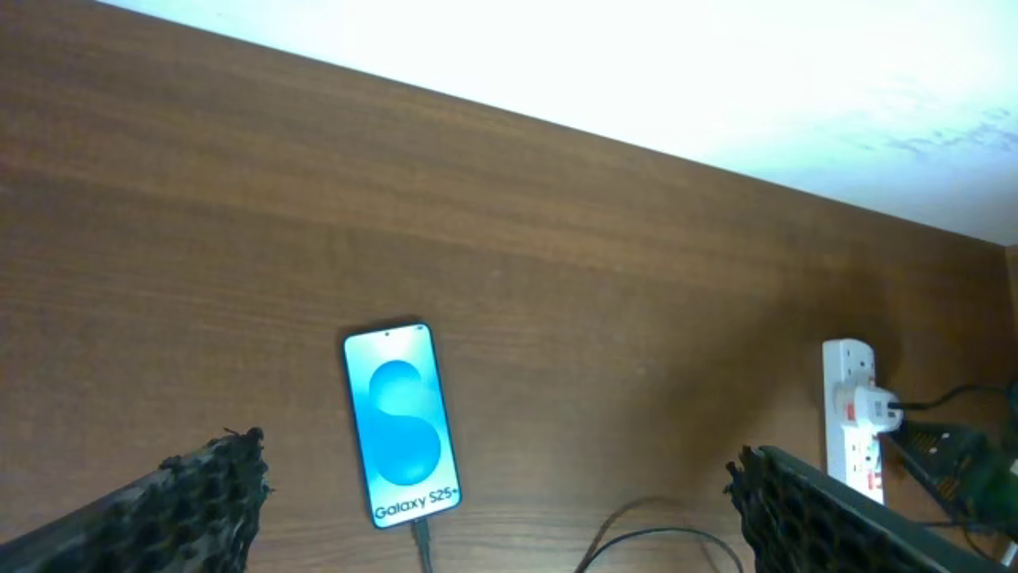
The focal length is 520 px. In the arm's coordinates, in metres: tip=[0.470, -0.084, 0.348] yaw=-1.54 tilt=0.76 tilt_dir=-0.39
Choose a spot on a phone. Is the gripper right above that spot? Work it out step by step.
Phone: pixel (401, 420)
Spot straight below the gripper: (350, 419)
Gap right in the image: about 0.041 m
Gap up in the image: about -0.001 m
Image right, in the arm's axes = (cos(yaw), sin(yaw)) = (cos(-1.54), sin(-1.54)) = (0.031, -1.000)
Image up, in the arm's axes = (-sin(yaw), cos(yaw)) = (1.000, 0.031)
Move = gap right * image right + gap up * image up = 0.041 * (0.031, -1.000) + (-0.001) * (1.000, 0.031) = (0.000, -0.041) m
Target = tip + move = (0.470, -0.084) + (0.000, -0.041) = (0.470, -0.125) m
Length of the move = sqrt(0.000^2 + (-0.041)^2) = 0.041 m
Lined up (within 0.02 m)? 0.041 >= 0.02, so no
